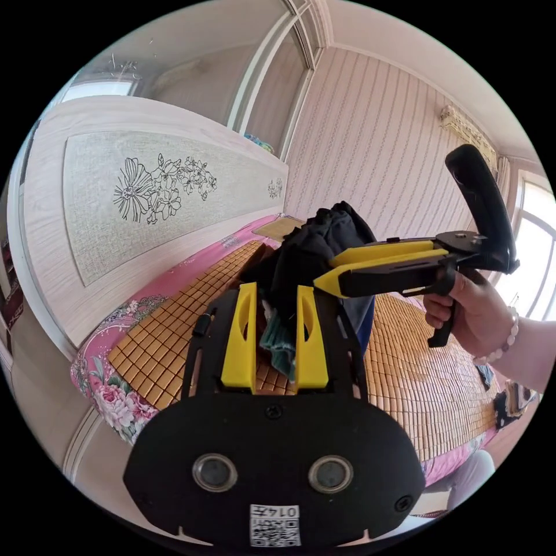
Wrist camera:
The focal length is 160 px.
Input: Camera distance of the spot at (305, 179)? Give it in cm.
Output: 151.0
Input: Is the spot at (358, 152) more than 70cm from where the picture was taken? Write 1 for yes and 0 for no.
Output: 1
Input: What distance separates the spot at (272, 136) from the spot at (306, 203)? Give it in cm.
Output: 80.8
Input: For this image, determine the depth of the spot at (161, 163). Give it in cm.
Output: 29.3
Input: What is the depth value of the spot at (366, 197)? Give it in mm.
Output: 1440
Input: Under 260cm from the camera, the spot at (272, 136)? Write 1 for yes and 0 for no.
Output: 1
